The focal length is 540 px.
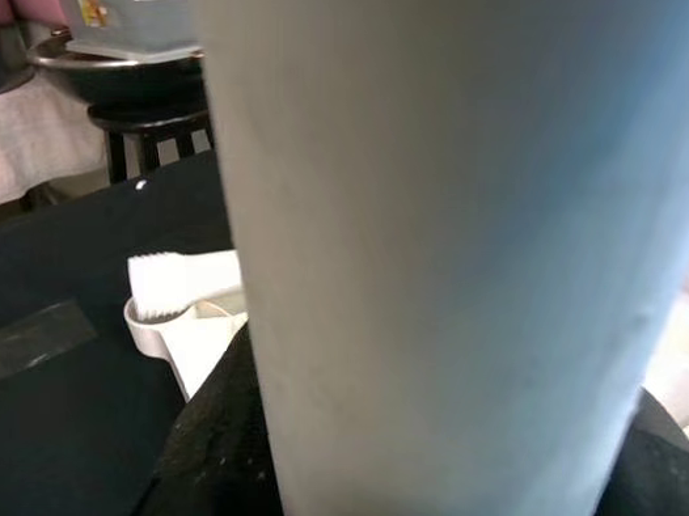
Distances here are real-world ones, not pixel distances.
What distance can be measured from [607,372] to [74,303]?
0.51 metres

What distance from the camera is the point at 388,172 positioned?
4.7 cm

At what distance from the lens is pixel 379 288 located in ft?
0.17

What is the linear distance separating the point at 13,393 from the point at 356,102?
434mm

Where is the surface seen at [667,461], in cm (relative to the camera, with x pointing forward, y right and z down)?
(6.4, 3.9, 2.5)

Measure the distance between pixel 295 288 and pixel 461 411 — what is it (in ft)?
0.07

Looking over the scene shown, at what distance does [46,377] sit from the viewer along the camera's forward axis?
1.321 ft

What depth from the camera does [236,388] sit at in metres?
0.07

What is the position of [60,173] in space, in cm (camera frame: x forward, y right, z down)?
(103.2, -54.4, -16.3)

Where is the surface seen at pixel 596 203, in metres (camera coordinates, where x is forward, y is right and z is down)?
(0.046, 0.022, -0.005)

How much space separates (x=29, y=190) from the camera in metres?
1.06

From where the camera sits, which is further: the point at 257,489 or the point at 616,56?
the point at 257,489

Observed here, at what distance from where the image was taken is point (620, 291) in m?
0.05

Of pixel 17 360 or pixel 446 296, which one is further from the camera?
pixel 17 360

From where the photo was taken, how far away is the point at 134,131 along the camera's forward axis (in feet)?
2.85

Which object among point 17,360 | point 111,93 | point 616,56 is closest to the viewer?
point 616,56

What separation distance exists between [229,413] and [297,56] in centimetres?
4.4

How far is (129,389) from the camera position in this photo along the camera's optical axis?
39.1cm

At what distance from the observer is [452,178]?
4.6cm

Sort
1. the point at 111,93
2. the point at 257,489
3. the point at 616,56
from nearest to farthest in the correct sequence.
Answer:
1. the point at 616,56
2. the point at 257,489
3. the point at 111,93

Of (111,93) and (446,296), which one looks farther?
(111,93)

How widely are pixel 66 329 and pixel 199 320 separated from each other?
17.1 cm
